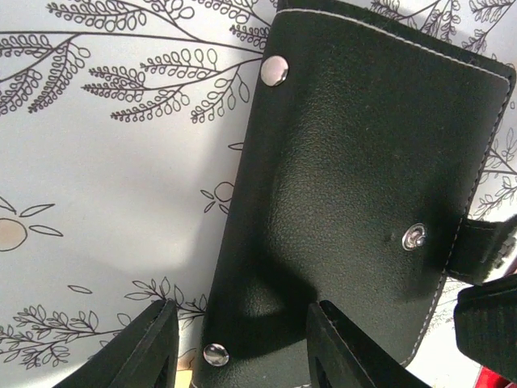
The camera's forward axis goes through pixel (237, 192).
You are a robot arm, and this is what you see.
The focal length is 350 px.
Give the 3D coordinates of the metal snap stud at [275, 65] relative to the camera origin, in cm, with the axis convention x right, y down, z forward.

(0.8, -2.8, 7.7)

